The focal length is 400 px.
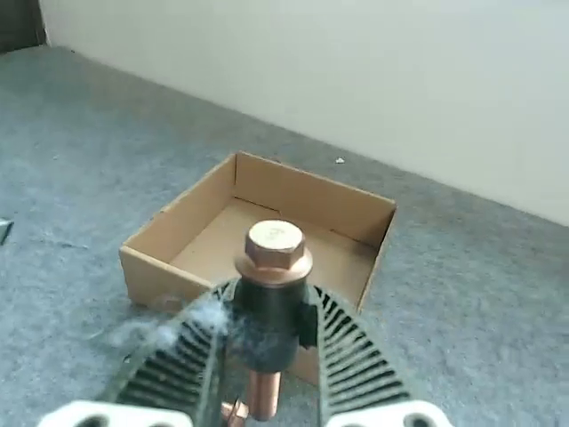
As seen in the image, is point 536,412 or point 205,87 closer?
point 536,412

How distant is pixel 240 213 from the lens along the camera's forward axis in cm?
37.7

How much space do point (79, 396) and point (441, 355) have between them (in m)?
0.233

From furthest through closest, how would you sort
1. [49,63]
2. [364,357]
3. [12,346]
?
[49,63]
[12,346]
[364,357]

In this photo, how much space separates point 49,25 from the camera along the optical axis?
25.18 inches

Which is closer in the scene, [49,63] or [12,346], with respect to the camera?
[12,346]

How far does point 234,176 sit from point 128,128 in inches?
7.76

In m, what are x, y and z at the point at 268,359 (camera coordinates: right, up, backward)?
(-0.007, -0.041, -0.111)

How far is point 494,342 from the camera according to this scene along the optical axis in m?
0.296

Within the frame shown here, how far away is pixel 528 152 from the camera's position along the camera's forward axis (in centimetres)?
40.6

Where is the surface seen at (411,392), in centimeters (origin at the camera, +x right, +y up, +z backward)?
(2.4, -3.6, -8.2)

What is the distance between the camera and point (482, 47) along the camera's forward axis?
378mm

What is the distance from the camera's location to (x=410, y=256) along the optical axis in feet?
1.181

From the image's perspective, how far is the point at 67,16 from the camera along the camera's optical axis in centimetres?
61.1

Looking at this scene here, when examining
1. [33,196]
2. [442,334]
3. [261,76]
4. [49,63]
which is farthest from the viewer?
[49,63]

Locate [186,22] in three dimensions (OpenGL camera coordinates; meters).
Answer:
(-0.140, 0.246, -0.518)

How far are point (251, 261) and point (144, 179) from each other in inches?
13.33

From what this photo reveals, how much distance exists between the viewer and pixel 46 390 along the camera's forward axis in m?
0.233

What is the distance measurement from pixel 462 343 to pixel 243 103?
0.397 metres

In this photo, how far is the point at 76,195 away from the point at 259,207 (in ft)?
0.560

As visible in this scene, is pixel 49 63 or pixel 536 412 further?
pixel 49 63

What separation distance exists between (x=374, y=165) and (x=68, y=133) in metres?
0.359

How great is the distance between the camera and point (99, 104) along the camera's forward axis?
1.745 ft
